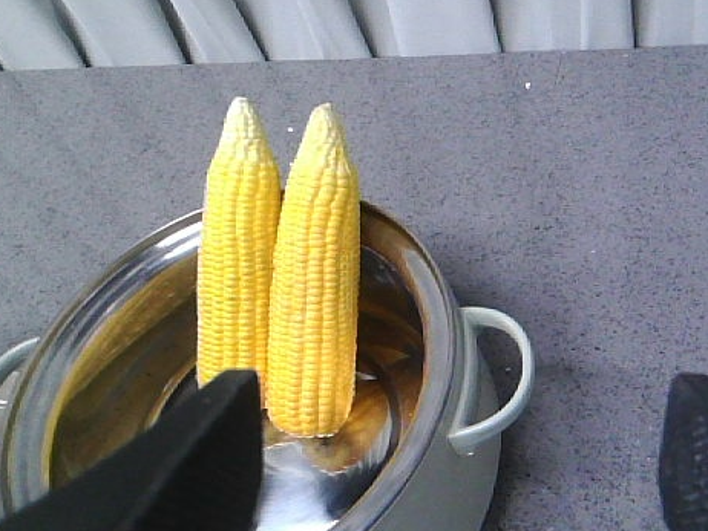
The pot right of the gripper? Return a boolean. false
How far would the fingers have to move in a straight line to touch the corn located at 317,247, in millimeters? 289 millimetres
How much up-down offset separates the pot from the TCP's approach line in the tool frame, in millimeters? 153 millimetres down
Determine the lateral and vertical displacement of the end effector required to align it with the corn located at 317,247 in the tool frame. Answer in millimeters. 75 millimetres left; 75 millimetres down
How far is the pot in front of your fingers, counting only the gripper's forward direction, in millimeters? 160 millimetres
